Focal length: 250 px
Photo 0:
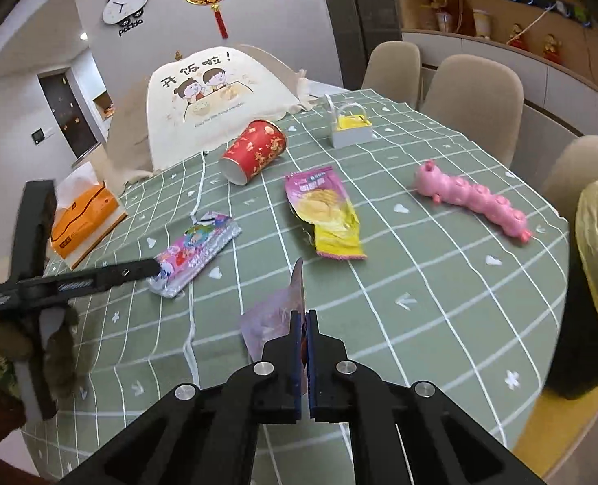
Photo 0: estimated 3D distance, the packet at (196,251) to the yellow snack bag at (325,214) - 13.5 centimetres
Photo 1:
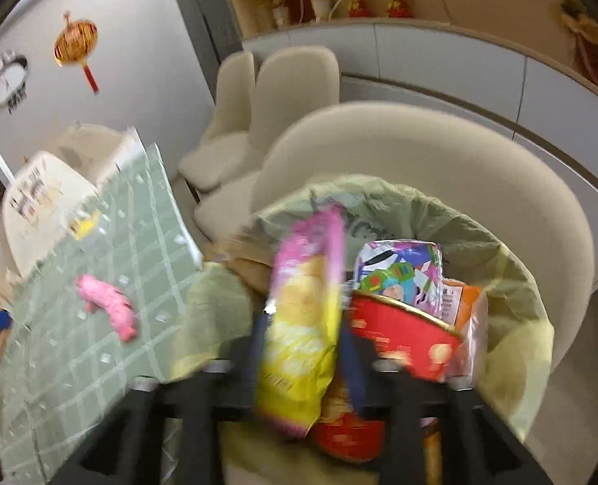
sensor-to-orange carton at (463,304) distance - 13.4 centimetres
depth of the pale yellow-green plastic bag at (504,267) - 13.0 centimetres
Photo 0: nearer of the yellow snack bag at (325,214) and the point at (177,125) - the yellow snack bag at (325,214)
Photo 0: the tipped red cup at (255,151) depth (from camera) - 31.4 centimetres
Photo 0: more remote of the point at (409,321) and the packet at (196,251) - the packet at (196,251)
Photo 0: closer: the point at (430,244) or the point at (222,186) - the point at (430,244)
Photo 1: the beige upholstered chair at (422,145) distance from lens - 17.2 centimetres
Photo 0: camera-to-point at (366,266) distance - 20.7 centimetres
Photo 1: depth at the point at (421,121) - 17.0 centimetres
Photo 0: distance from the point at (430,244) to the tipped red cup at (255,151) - 23.9 centimetres
